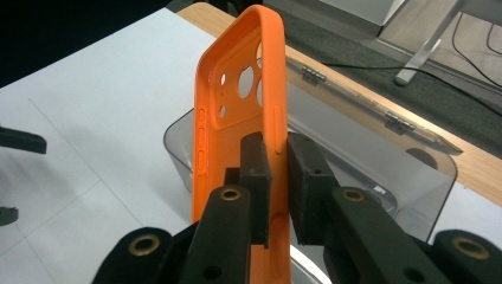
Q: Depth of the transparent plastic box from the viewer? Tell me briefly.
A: That's 33.6 cm.
